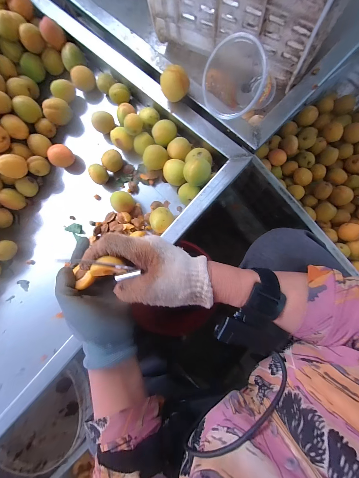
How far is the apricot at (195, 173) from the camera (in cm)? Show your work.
Endpoints: (197, 156), (197, 187)
Real size ≈ 4.8 cm
Apparent size = 187 - 156 = 31 px
Focal length ≈ 200 px
Depth = focal length · real size / apparent size = 200 · 4.8 / 31 = 31.0 cm
